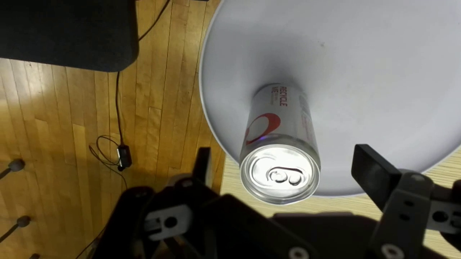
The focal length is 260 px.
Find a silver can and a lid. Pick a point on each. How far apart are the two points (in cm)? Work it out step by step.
Silver can: pixel (282, 140), depth ≈ 17.6 cm
Lid: pixel (280, 176), depth ≈ 18.1 cm
Gap in the image plane ≈ 2.5 cm
Depth gap = 18.1 - 17.6 = 0.5 cm
Straight-line distance = √(gap in the image plane² + depth gap²) = √(2.5² + 0.5²) = 2.5 cm
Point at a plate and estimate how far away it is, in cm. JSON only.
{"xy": [378, 93], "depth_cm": 24.8}
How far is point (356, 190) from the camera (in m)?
0.29
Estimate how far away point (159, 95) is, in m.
1.19
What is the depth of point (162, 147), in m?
1.33
